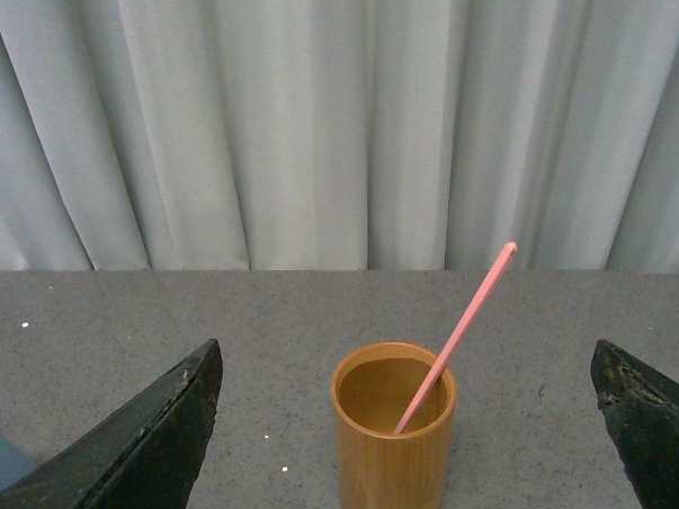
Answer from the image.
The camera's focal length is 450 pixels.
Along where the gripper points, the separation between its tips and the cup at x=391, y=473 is 0.095 meters.
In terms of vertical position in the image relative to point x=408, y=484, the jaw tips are further up.
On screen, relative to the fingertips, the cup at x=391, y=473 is lower.
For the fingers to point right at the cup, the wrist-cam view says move down.
